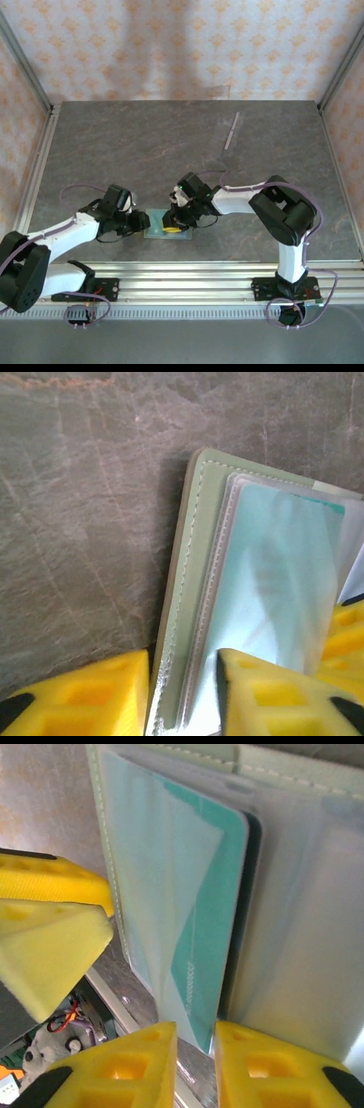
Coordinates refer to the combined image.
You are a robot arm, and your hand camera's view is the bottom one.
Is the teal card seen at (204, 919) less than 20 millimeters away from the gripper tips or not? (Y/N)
N
